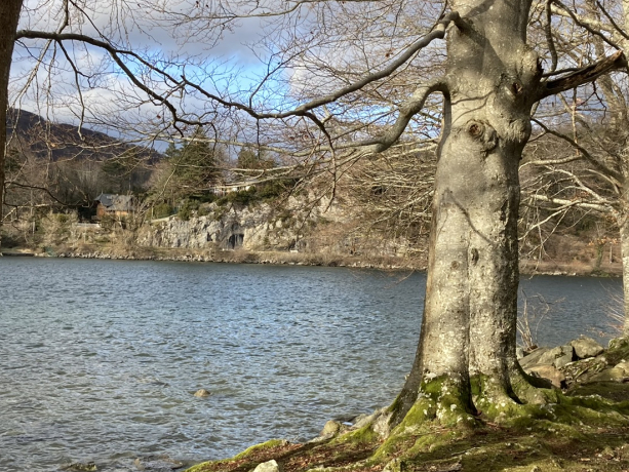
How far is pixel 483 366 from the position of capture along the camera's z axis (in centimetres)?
573

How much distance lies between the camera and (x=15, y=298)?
31.2 metres

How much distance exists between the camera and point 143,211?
1111cm

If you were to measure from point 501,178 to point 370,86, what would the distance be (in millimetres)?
5072

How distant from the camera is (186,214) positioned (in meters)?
77.1

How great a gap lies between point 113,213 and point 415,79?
5943cm

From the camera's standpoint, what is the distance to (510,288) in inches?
229

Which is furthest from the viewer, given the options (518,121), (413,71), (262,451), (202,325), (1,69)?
(202,325)

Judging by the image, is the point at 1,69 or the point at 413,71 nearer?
the point at 1,69

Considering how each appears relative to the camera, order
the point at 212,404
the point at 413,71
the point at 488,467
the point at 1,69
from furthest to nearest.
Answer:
1. the point at 212,404
2. the point at 413,71
3. the point at 488,467
4. the point at 1,69

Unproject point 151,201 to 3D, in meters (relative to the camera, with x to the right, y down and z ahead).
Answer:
(-1.70, -0.36, 7.37)

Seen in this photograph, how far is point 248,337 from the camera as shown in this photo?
22.3m

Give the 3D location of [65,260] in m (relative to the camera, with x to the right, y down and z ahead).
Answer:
(-24.83, 2.40, 70.29)

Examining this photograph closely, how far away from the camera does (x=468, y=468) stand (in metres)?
4.55

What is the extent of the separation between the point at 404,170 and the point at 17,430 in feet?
24.9

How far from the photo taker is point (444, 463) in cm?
463

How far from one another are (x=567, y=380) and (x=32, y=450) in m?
7.51

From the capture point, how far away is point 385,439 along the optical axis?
18.3 ft

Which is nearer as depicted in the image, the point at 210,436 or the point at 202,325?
the point at 210,436

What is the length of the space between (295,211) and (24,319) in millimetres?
18645

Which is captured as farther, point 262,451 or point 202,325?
point 202,325

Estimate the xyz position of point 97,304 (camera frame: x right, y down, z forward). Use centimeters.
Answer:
(-939, 296, 3065)

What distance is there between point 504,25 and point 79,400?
10599 millimetres
